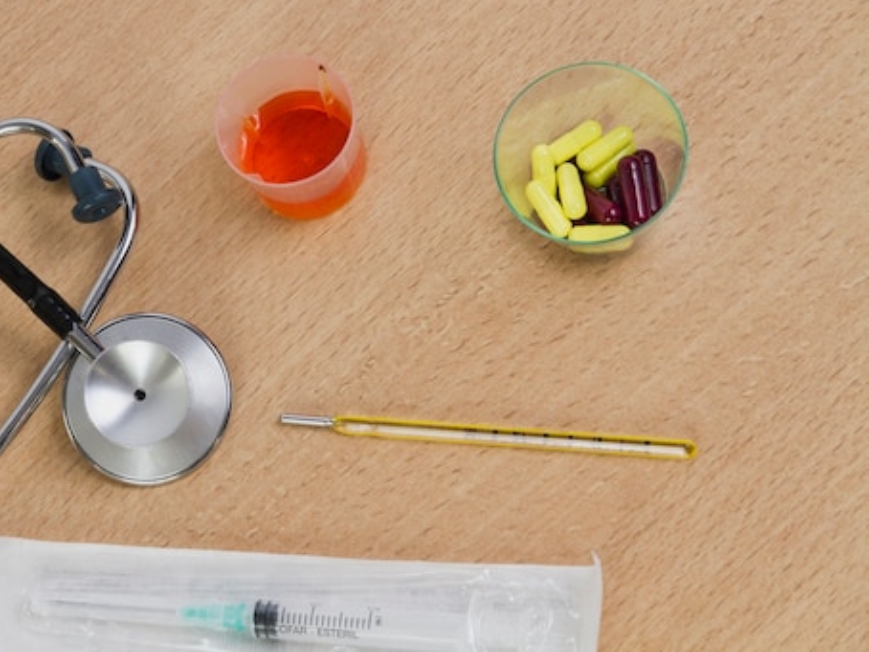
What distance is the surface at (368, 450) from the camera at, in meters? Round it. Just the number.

0.53

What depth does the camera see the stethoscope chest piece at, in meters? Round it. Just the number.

0.54

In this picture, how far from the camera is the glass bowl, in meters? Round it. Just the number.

0.54

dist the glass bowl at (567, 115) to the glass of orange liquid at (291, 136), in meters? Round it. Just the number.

0.07

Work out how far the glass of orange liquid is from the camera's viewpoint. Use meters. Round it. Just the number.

0.55

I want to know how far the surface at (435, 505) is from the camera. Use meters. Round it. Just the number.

0.52

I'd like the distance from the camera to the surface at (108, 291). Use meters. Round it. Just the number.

0.54

